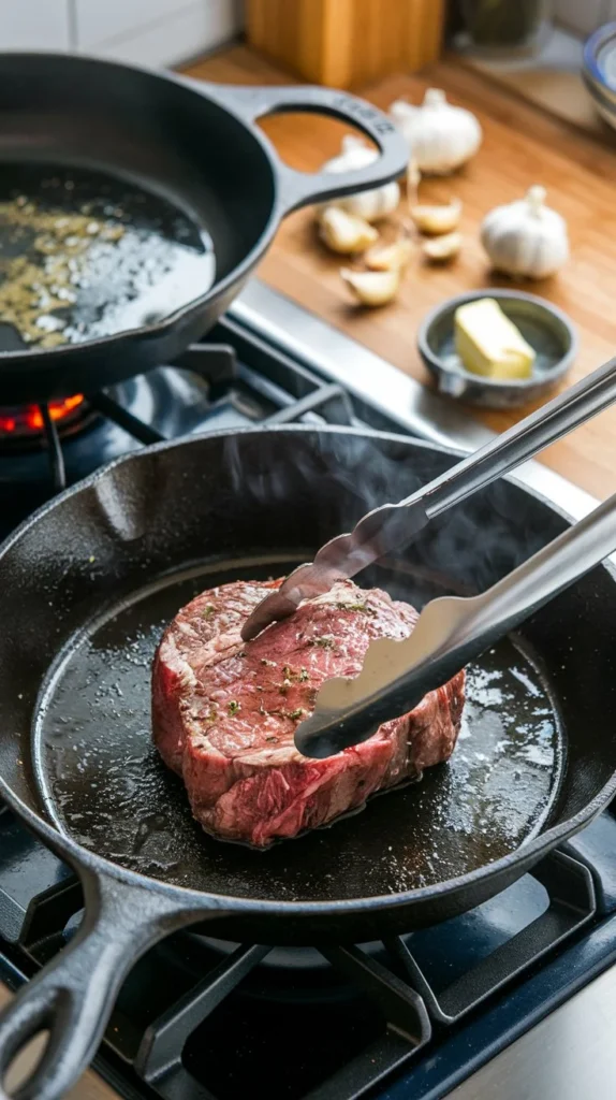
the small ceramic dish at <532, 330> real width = 8.4 cm
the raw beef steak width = 10.9 cm
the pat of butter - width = 3.4 cm
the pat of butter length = 5.1 cm
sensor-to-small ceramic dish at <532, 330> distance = 119.2 cm
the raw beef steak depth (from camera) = 92.7 cm
